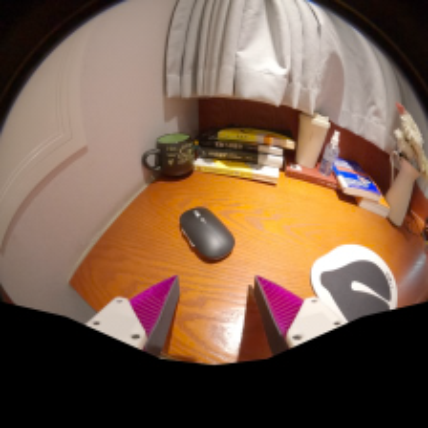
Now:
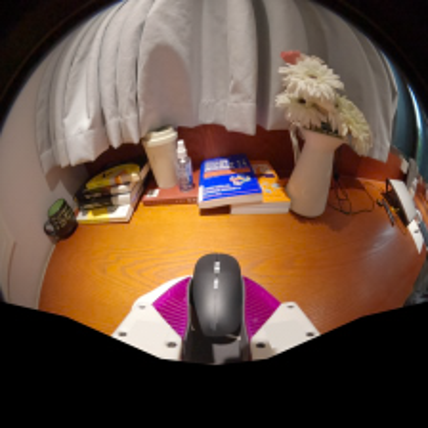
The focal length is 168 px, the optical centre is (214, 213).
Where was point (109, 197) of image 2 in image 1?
[256, 153]
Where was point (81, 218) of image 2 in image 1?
[203, 164]
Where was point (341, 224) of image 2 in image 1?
[407, 237]
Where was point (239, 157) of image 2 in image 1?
[354, 163]
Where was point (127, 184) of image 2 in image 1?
[278, 148]
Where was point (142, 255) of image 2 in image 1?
[304, 218]
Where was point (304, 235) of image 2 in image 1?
[395, 236]
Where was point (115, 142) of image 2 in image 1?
[295, 103]
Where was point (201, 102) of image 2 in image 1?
[341, 107]
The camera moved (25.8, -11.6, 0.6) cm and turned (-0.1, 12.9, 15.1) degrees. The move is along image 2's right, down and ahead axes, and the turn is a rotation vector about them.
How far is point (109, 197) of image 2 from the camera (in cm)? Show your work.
In image 1: (256, 153)
Lens distortion: too large to triangulate
Estimated depth: about 39.0 cm
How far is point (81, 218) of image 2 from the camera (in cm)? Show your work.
In image 1: (203, 164)
Lens distortion: too large to triangulate
Estimated depth: about 38.9 cm
